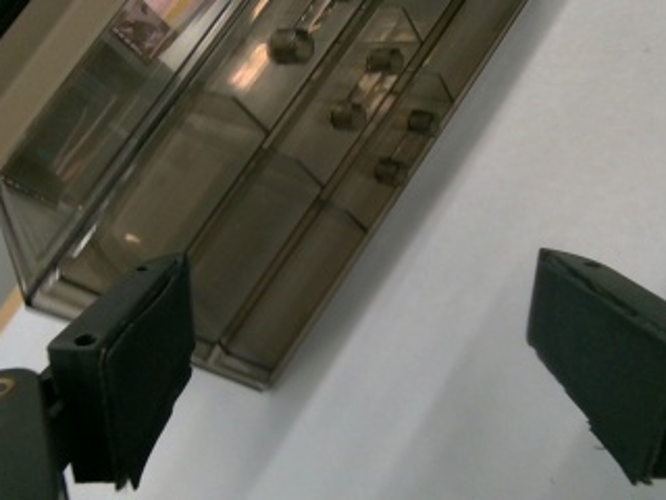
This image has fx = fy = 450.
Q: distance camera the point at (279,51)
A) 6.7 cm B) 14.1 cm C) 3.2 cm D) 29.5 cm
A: B
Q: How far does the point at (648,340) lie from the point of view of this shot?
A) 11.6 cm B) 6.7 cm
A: B
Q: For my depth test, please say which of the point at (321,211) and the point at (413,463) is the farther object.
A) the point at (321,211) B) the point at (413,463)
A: A
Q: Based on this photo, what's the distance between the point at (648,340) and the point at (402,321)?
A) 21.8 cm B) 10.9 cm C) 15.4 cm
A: B
